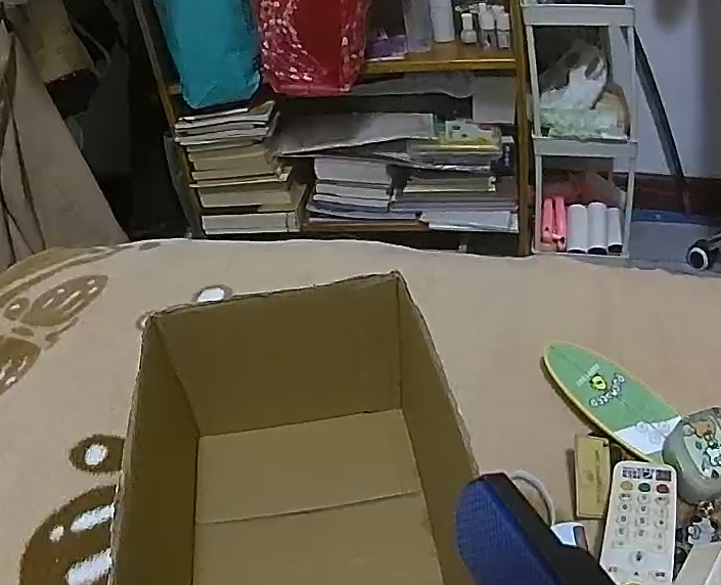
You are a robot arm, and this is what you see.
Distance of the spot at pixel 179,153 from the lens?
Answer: The z-distance from the camera to the spot at pixel 179,153 is 1.203 m.
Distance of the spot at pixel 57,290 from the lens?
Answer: The z-distance from the camera to the spot at pixel 57,290 is 0.595 m.
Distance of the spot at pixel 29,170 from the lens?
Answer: The z-distance from the camera to the spot at pixel 29,170 is 1.116 m.
